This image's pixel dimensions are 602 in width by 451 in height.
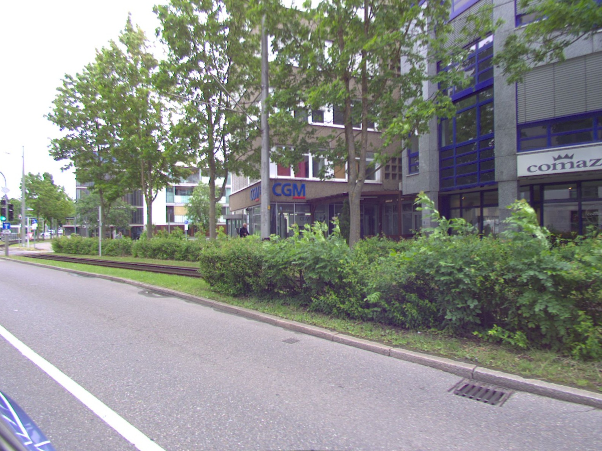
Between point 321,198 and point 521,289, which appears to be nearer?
point 521,289

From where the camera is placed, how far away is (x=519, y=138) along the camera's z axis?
13.0m

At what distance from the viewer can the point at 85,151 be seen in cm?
2905

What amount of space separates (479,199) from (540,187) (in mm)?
3229

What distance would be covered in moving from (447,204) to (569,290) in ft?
52.0

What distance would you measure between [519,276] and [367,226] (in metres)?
20.6

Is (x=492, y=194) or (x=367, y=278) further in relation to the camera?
(x=492, y=194)

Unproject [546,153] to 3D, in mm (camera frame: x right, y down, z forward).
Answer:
(8201, -2318, 12331)

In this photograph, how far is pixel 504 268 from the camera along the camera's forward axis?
4646 mm

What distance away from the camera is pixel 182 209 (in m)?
52.7

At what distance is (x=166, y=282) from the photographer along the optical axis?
36.7ft

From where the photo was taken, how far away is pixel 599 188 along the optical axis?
13542 mm

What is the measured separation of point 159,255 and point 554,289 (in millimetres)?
18537

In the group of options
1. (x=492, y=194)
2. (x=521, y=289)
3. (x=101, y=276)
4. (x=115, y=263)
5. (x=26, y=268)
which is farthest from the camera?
(x=115, y=263)

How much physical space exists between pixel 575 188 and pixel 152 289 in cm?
1545

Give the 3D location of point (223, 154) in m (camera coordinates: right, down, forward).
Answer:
(-3.60, -3.23, 17.62)

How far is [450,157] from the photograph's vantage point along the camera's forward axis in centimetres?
1628

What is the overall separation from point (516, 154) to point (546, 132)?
1.11m

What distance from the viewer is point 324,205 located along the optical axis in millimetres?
20991

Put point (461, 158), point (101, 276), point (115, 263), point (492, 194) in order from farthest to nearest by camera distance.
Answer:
point (115, 263) > point (492, 194) > point (461, 158) > point (101, 276)

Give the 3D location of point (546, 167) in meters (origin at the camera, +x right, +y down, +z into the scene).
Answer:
(8.12, -1.85, 12.21)

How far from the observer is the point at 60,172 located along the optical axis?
28272 millimetres

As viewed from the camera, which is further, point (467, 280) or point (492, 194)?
point (492, 194)
